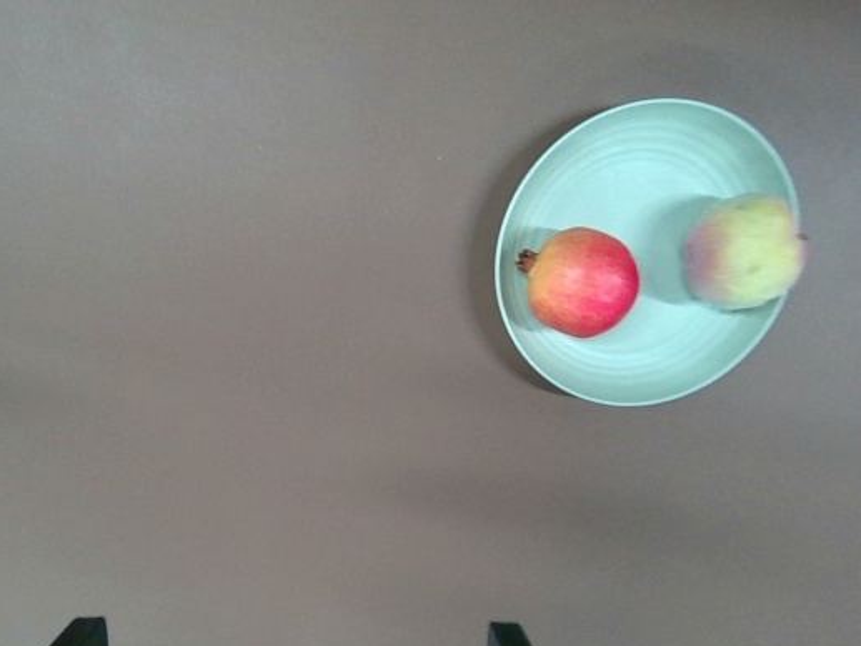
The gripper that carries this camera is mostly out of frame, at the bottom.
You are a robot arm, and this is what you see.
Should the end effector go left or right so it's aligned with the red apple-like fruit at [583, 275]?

right

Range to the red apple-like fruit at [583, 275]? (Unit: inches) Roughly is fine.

about 17 in

